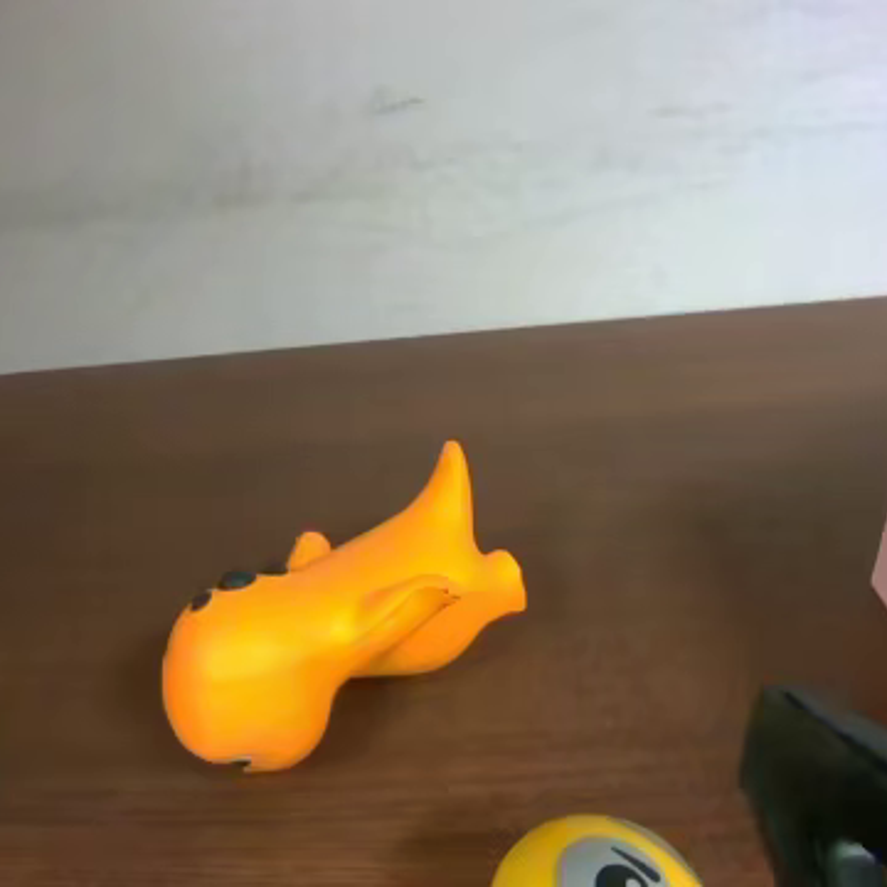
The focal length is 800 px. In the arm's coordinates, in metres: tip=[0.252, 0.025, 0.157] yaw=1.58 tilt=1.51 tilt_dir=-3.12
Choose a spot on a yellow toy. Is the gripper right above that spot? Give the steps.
Yellow toy: at (378, 607)
Where the gripper would land: below the picture
Offset right in the picture ≈ -0.012 m
Offset up in the picture ≈ 0.150 m
Picture right, in the arm's axes = (cos(yaw), sin(yaw)) = (cos(1.58), sin(1.58)) = (-0.009, 1.000)
Picture up, in the arm's axes = (-sin(yaw), cos(yaw)) = (-1.000, -0.009)
Move = offset right × picture right + offset up × picture up = -0.012 × (-0.009, 1.000) + 0.150 × (-1.000, -0.009) = (-0.150, -0.013) m
Goal = tip + move = (0.252, 0.025) + (-0.150, -0.013) = (0.102, 0.012) m
Distance to move = √((-0.150)² + (-0.013)²) = 0.151 m
Lined up (within 0.02 m)? 0.151 ≥ 0.02, so no
